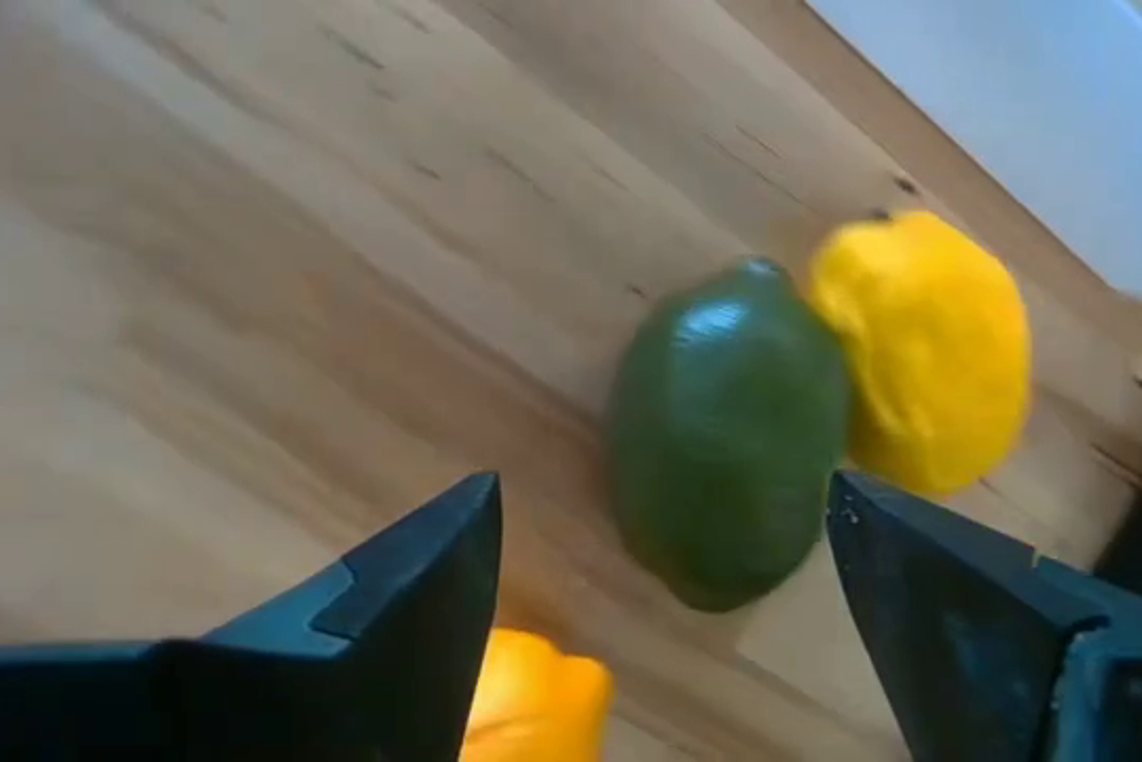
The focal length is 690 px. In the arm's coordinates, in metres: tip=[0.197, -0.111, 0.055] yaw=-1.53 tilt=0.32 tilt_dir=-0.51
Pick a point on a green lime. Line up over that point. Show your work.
Green lime: at (724, 466)
Going straight down, the gripper lands at: (636, 458)
Error right in the picture: about 0.016 m
Error up in the picture: about 0.000 m
Picture right, in the arm's axes = (cos(yaw), sin(yaw)) = (cos(-1.53), sin(-1.53)) = (0.041, -0.999)
Picture up, in the arm's axes = (-sin(yaw), cos(yaw)) = (0.999, 0.041)
Move = error right * picture right + error up * picture up = 0.016 * (0.041, -0.999) + 0.000 * (0.999, 0.041) = (0.001, -0.016) m
Target = tip + move = (0.197, -0.111) + (0.001, -0.016) = (0.198, -0.127) m
Distance to move = sqrt(0.001^2 + (-0.016)^2) = 0.016 m
Lined up before the move (within 0.02 m)? 0.016 < 0.02, so yes
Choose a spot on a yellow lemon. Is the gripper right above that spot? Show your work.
Yellow lemon: at (935, 348)
Going straight down, the gripper lands at: (636, 458)
Error right in the picture: about 0.062 m
Error up in the picture: about 0.023 m
Picture right, in the arm's axes = (cos(yaw), sin(yaw)) = (cos(-1.53), sin(-1.53)) = (0.041, -0.999)
Picture up, in the arm's axes = (-sin(yaw), cos(yaw)) = (0.999, 0.041)
Move = error right * picture right + error up * picture up = 0.062 * (0.041, -0.999) + 0.023 * (0.999, 0.041) = (0.026, -0.061) m
Target = tip + move = (0.197, -0.111) + (0.026, -0.061) = (0.223, -0.172) m
Distance to move = sqrt(0.026^2 + (-0.061)^2) = 0.066 m
Lined up (within 0.02 m)? 0.066 >= 0.02, so no
